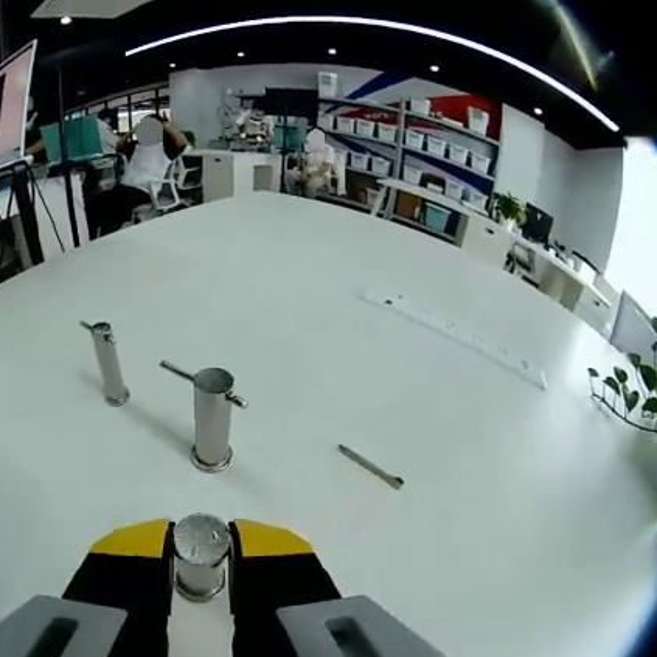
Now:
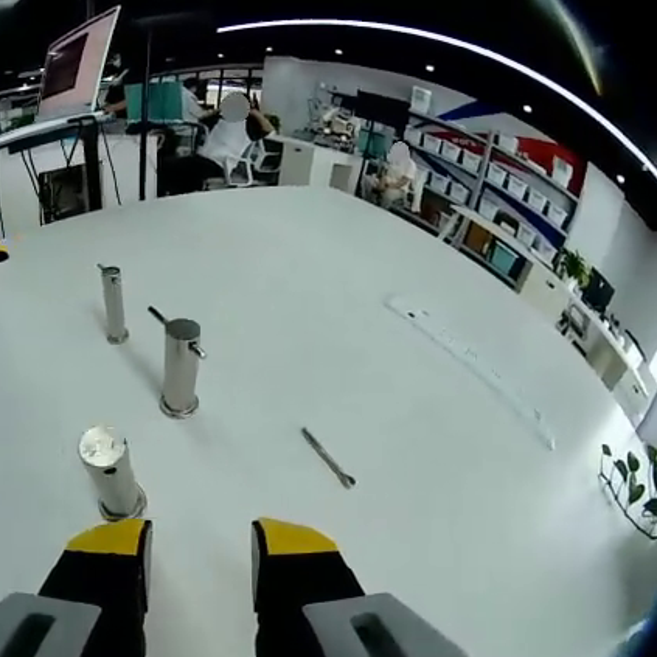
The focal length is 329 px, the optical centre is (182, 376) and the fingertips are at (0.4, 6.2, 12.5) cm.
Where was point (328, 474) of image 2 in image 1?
[374, 482]
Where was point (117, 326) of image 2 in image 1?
[115, 386]
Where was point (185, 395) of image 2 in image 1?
[220, 447]
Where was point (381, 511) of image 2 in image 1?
[432, 500]
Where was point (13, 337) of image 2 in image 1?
[2, 420]
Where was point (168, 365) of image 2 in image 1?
[199, 420]
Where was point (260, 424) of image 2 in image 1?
[297, 453]
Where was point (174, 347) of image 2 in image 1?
[206, 401]
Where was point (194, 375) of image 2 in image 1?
[228, 425]
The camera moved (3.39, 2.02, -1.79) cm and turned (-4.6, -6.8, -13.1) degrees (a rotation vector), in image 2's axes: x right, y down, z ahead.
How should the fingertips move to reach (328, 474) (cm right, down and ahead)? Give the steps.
Same point in image 1: (374, 482)
Lens distortion: too large to triangulate
Depth by eye ≈ 18.6 cm
Right of the camera ≈ 9.1 cm
Down from the camera ≈ 6.2 cm
Offset = (right, down, depth) - fingertips = (9.1, 6.2, 18.6) - (0.4, 6.2, 12.5) = (8.7, 0.0, 6.1) cm
If I closed now, would that point be between the fingertips? no
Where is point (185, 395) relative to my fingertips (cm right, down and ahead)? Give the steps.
Same point in image 1: (220, 447)
Lens distortion: small
Without the rotation = (220, 447) rotated by (4.6, 6.8, 13.1) degrees = (245, 432)
Disparity in x = 245 - 185 = 60 px
Pixels from centre = 245 - 182 = 63 px
Depth = (focal length × move right - pixels from centre × move ahead) / disparity = (329 × 3.39 - 63 × (-1.79)) / 60 = (1115.31 - (-112.77)) / 60 = 1228.08 / 60 = 20.5 cm
Right of the camera = (x - centre x) × depth / focal length = (185 - 182) × 20.5 / 329 = 0.2 cm
Down from the camera = (y - centre y) × depth / focal length = (395 - 376) × 20.5 / 329 = 1.2 cm
Offset = (right, down, depth) - fingertips = (0.2, 1.2, 20.5) - (0.4, 6.2, 12.5) = (-0.2, -5.0, 8.0) cm
If I closed now, would that point be between the fingertips? no
